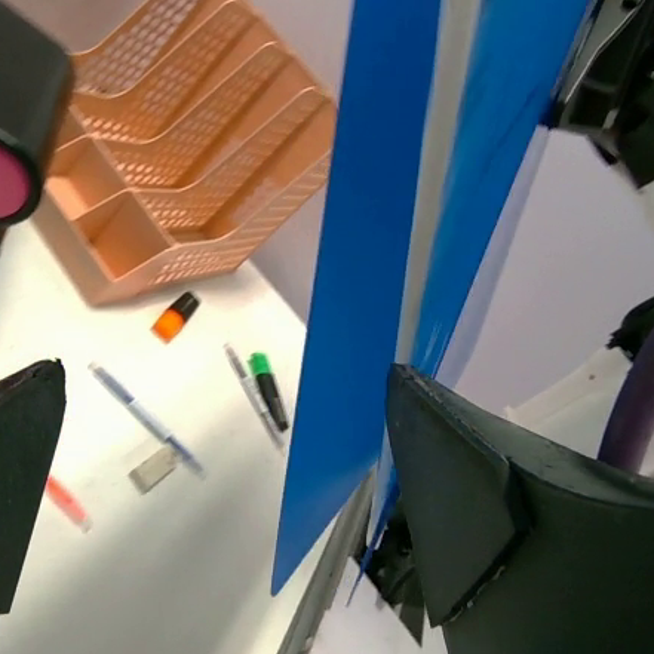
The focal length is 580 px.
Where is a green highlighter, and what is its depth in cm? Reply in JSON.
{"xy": [258, 362], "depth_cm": 74.5}
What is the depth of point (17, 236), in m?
0.592
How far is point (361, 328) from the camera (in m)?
0.151
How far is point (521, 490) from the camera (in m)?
0.076
